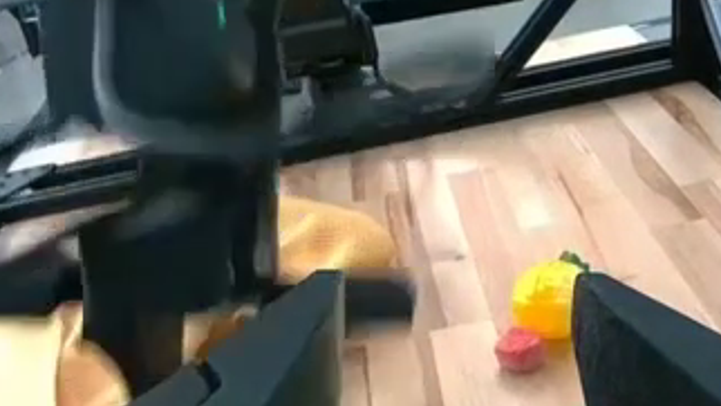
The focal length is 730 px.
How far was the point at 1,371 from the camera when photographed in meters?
0.57

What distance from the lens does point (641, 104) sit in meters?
0.94

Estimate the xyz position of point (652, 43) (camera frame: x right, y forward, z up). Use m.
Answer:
(0.406, 0.980, 0.221)

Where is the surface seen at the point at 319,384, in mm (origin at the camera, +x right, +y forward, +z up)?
(-5, 88, -22)

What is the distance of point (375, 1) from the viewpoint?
130.0cm

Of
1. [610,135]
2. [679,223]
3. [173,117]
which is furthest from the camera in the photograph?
[610,135]

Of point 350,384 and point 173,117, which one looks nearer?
point 173,117

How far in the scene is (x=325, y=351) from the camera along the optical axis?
0.09 metres

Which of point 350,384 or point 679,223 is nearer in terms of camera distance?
point 350,384

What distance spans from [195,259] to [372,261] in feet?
1.27

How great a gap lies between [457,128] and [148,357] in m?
0.75

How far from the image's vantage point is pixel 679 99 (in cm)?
92.4

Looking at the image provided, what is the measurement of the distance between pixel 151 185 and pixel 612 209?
1.933 ft

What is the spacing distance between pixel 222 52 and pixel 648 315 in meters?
0.18

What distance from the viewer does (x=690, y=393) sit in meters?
0.07

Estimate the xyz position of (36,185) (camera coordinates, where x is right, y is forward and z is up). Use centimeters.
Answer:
(-43.4, 99.4, 2.5)

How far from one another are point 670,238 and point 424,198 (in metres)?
0.27

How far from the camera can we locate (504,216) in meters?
0.76

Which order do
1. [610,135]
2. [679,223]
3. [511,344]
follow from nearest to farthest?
[511,344], [679,223], [610,135]

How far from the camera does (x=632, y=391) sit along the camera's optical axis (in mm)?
85

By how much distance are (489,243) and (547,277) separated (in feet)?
0.47

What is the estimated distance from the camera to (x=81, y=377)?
533mm

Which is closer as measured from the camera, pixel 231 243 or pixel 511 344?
pixel 231 243
